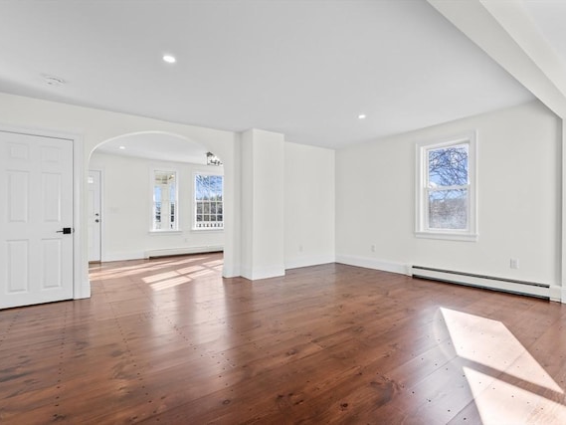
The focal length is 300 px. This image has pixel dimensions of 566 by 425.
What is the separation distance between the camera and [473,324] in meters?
3.05

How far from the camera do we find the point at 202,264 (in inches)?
279

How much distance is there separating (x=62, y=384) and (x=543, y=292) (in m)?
5.23

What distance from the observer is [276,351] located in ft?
8.39

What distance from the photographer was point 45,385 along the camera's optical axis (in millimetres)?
2147

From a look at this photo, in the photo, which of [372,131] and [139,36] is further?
[372,131]

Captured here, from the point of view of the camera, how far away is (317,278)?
5395 mm

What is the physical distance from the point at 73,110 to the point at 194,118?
1.56 metres

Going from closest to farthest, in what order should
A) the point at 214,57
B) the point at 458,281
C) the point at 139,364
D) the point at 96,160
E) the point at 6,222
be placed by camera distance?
the point at 139,364
the point at 214,57
the point at 6,222
the point at 458,281
the point at 96,160

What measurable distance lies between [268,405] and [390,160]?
5.03 m

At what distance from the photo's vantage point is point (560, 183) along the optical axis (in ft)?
12.3

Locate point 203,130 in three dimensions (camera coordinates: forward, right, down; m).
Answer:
(5.31, -1.36, -1.41)

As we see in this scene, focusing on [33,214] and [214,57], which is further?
[33,214]

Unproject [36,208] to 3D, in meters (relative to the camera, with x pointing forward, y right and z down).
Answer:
(4.03, -3.14, -0.05)

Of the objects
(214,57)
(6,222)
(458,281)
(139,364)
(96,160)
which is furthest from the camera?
(96,160)

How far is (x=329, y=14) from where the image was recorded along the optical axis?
2.23 metres

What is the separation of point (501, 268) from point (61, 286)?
614 centimetres

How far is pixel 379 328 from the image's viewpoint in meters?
3.00

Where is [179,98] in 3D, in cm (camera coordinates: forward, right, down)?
(392, -130, -145)

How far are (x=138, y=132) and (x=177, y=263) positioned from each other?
3.49 metres

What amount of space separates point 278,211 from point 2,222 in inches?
149

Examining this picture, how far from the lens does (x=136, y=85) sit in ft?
11.6

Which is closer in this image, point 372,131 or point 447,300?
point 447,300
